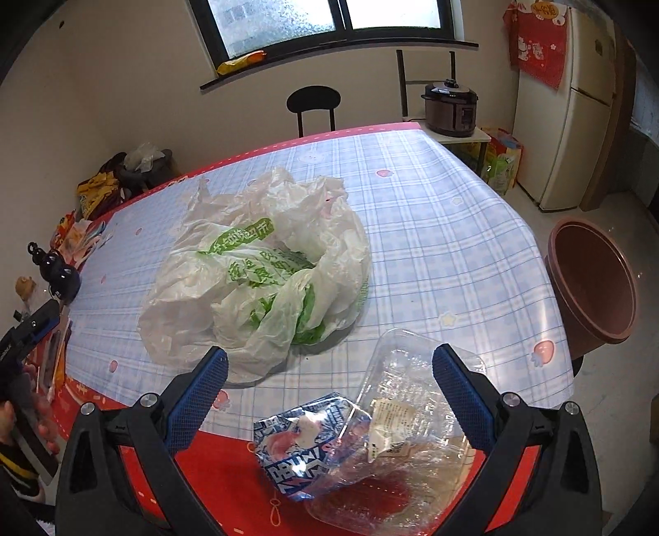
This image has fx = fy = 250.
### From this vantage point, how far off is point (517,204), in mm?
That's 1224 mm.

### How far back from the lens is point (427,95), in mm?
922 mm from the camera.

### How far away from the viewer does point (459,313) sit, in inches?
Roughly 9.9 in.

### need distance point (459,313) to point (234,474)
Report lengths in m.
Somewhere around 0.305 m.

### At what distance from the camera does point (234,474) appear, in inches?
7.6 in or so.

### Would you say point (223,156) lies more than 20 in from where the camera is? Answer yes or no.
Yes.

